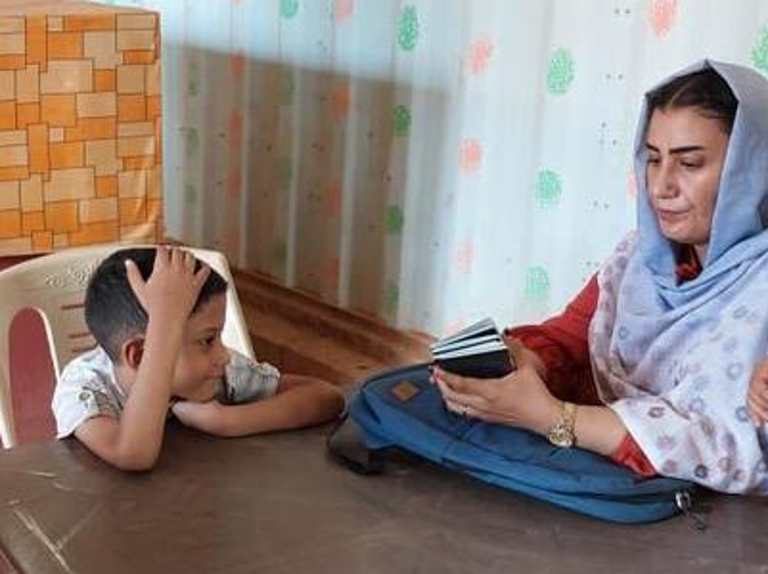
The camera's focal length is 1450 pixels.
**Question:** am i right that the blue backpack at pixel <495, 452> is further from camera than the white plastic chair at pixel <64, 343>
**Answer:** no

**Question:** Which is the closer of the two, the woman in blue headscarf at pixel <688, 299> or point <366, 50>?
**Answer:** the woman in blue headscarf at pixel <688, 299>

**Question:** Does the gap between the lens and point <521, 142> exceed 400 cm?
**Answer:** no

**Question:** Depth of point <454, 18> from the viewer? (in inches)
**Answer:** 114.2 in

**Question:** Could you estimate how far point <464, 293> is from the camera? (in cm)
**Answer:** 298.8 cm

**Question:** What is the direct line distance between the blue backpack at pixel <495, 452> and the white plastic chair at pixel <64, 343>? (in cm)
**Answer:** 93.1 cm

